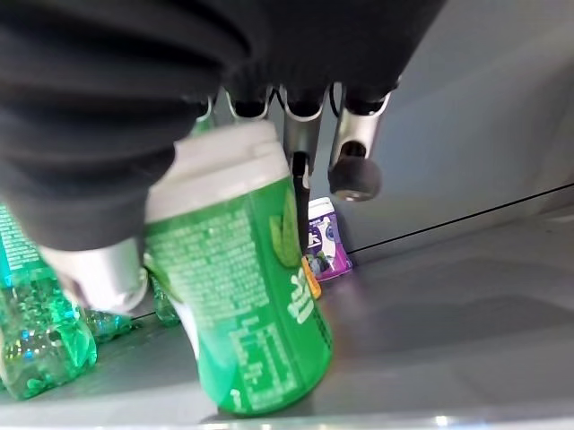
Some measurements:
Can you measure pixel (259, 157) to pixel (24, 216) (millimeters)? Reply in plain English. Estimated: 55 millimetres.
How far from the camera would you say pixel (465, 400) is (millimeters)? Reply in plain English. It's 64 millimetres away.
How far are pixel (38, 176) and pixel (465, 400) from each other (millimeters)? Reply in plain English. Close to 101 millimetres.
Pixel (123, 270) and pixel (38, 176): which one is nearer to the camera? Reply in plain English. Pixel (38, 176) is the nearer one.
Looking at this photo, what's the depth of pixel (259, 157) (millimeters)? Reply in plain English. 80 millimetres or so.
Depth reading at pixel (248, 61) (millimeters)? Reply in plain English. Maybe 62 millimetres.
